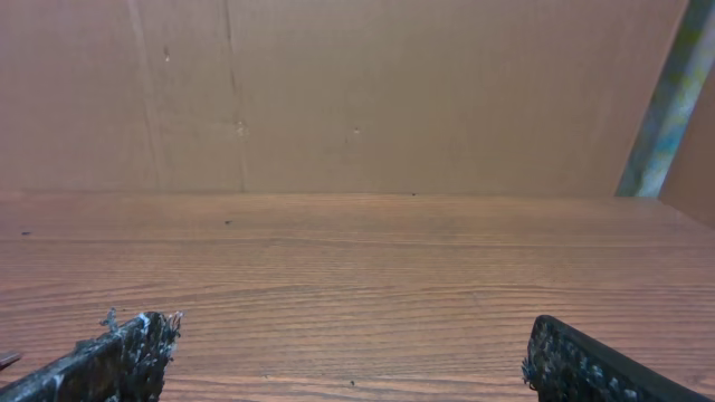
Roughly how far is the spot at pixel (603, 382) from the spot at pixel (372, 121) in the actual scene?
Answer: About 54.4 centimetres apart.
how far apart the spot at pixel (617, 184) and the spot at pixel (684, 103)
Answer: About 15.5 centimetres.
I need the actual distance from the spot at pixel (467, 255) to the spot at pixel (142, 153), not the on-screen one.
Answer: 54.4 centimetres or so.
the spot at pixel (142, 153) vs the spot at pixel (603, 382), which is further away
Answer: Farther: the spot at pixel (142, 153)
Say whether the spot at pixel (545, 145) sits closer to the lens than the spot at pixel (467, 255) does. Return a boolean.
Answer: false
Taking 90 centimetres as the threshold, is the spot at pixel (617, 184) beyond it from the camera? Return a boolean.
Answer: false
